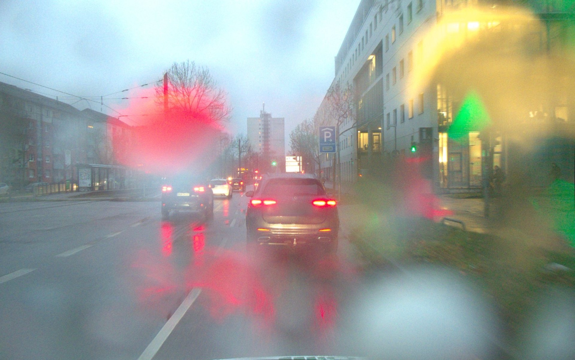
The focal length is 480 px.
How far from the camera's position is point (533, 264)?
21.7ft

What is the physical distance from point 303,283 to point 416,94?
2921 cm

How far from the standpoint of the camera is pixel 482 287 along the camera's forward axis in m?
5.72

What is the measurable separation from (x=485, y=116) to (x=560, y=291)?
13361mm

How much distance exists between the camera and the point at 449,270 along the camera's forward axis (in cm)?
695

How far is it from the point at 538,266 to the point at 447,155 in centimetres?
2646

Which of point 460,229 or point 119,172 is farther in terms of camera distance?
point 119,172

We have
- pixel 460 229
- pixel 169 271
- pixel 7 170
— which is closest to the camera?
pixel 169 271

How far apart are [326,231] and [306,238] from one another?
379 millimetres

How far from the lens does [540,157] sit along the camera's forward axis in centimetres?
3202

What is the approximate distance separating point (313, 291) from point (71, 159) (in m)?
40.7

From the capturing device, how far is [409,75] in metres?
37.5

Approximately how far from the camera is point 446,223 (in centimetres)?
1314

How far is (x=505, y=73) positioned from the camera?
6695 mm

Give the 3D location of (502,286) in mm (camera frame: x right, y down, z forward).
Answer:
(2471, 1218, 5667)

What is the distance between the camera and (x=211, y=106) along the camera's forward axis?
151 feet

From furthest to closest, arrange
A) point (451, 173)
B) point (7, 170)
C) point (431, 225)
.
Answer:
point (7, 170) > point (451, 173) > point (431, 225)

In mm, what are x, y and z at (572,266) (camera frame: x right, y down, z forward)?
(3927, 1192, 6779)

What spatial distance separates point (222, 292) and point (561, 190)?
26782 mm

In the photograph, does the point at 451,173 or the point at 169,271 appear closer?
the point at 169,271

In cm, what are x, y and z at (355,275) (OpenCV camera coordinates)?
(111, 164, 846)

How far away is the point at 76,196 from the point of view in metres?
40.0

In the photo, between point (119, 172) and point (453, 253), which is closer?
point (453, 253)
